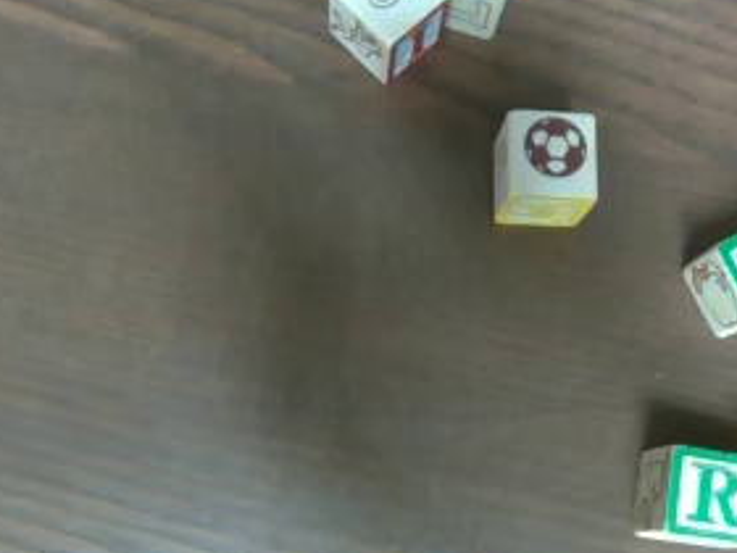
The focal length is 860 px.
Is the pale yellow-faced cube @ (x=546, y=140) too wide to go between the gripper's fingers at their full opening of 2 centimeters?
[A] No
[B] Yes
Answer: B
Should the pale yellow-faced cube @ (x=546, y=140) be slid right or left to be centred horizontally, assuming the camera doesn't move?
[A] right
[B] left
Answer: B
